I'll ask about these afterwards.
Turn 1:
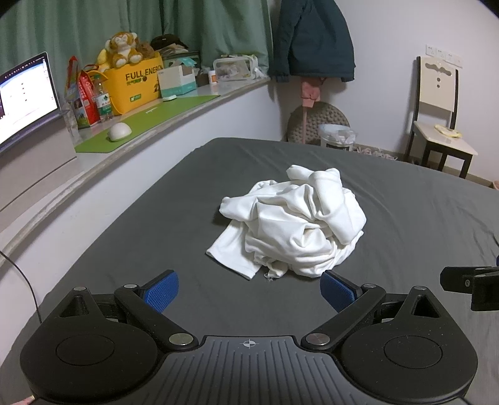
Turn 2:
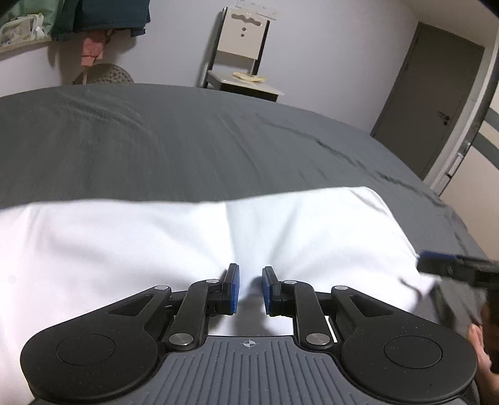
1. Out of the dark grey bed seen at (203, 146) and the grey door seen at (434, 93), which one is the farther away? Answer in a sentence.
Of the dark grey bed seen at (203, 146) and the grey door seen at (434, 93), the one farther from the camera is the grey door.
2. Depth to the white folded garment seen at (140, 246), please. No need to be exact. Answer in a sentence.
The range from the camera to the white folded garment seen at (140, 246) is 141 millimetres.
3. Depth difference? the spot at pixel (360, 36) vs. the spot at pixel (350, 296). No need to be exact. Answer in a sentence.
Relative to the spot at pixel (350, 296), the spot at pixel (360, 36) is further back by 1374 millimetres.
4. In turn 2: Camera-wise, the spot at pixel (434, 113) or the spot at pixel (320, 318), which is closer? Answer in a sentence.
For the spot at pixel (434, 113) versus the spot at pixel (320, 318), closer to the camera is the spot at pixel (320, 318).
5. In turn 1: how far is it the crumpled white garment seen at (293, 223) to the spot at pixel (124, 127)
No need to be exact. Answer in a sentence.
The segment joining the crumpled white garment seen at (293, 223) and the spot at pixel (124, 127) has a length of 496 millimetres.
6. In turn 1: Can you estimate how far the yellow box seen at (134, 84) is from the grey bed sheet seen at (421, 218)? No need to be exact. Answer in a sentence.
Measured point to point, the grey bed sheet seen at (421, 218) and the yellow box seen at (134, 84) are 1119 millimetres apart.
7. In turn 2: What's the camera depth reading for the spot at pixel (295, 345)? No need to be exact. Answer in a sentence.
The spot at pixel (295, 345) has a depth from the camera of 61 millimetres.
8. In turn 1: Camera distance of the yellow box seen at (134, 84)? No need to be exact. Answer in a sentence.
The camera depth at the yellow box seen at (134, 84) is 803 millimetres.
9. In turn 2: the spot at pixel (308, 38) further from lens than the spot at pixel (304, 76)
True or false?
False.
